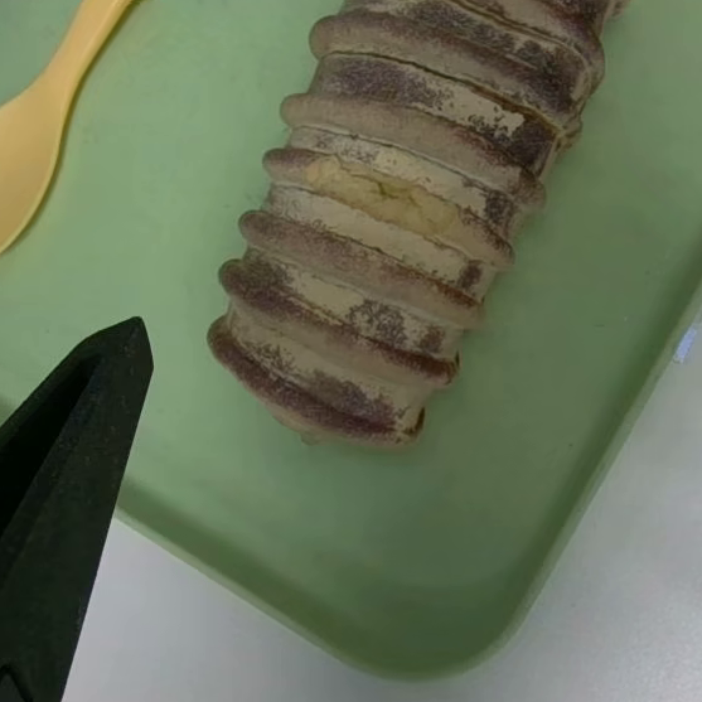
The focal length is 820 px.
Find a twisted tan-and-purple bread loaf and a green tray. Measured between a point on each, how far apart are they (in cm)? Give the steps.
Twisted tan-and-purple bread loaf: pixel (435, 112), depth ≈ 18.5 cm
Green tray: pixel (390, 547), depth ≈ 22.3 cm
Offset in the image plane ≈ 10.6 cm
Depth offset = 22.3 - 18.5 = 3.8 cm
Straight-line distance = √(offset in the image plane² + depth offset²) = √(10.6² + 3.8²) = 11.3 cm
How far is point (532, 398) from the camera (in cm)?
21.7
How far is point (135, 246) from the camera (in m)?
0.24
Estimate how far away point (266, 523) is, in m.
0.23
